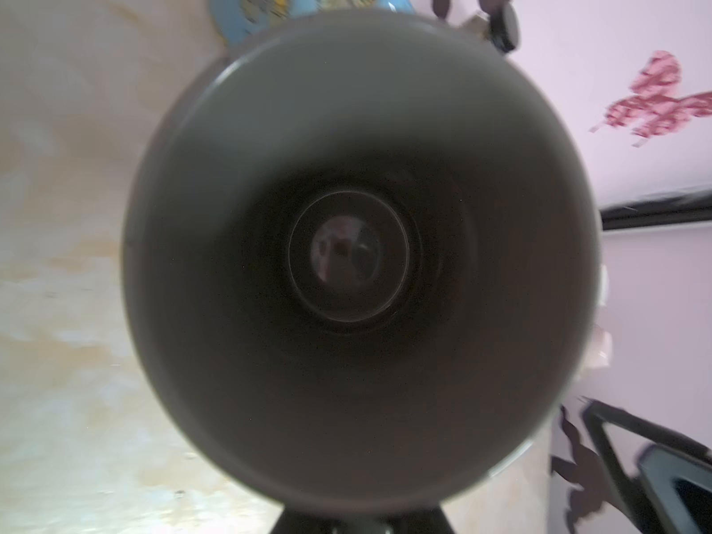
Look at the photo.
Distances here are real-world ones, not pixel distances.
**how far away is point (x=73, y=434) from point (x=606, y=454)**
Approximately 317 millimeters.

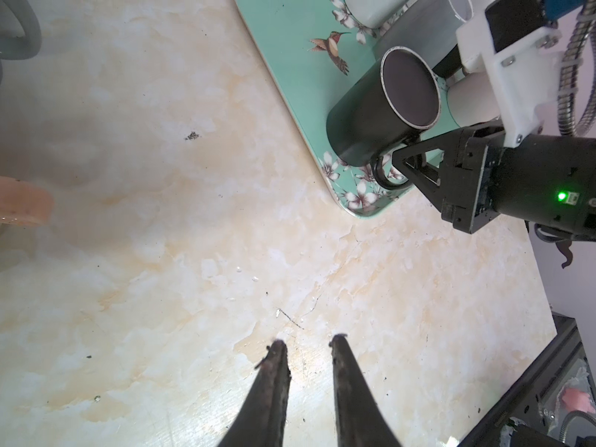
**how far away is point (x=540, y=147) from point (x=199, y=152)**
Approximately 269 millimeters.

